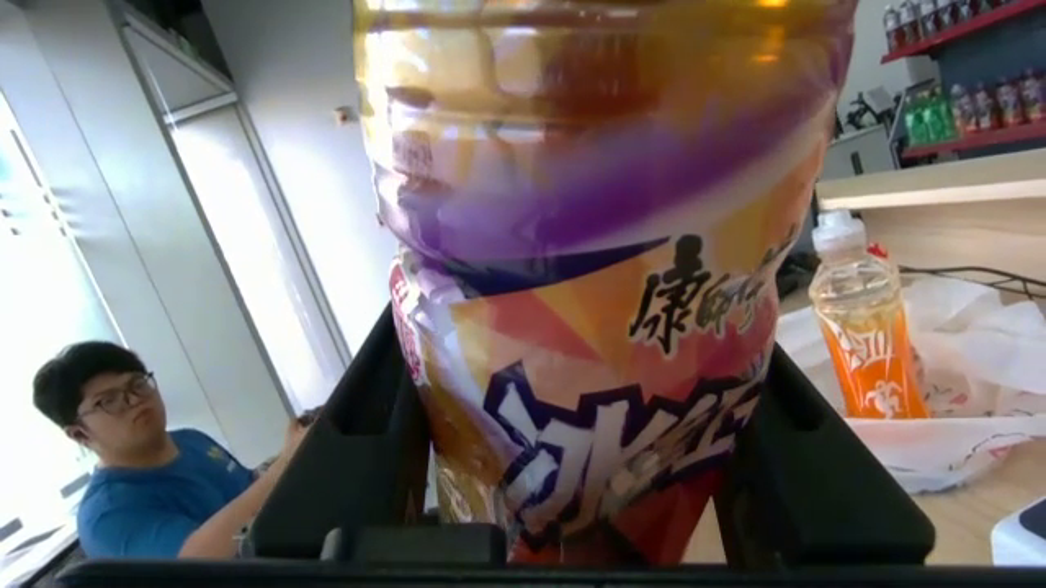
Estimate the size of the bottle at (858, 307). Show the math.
Real size ≈ 18.9 cm
Edges: (838, 211), (882, 417)
Apparent size = √((882 - 838)² + (417 - 211)²) = 211 px
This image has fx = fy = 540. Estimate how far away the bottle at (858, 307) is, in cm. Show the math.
Distance = focal length × real size / apparent size = 540 × 18.9 / 211 = 48.4 cm
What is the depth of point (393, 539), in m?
0.062
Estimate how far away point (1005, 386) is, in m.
0.449
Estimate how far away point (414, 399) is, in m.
0.087
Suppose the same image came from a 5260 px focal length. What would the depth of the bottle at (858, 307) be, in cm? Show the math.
Distance = focal length × real size / apparent size = 5260 × 18.9 / 211 = 471.2 cm
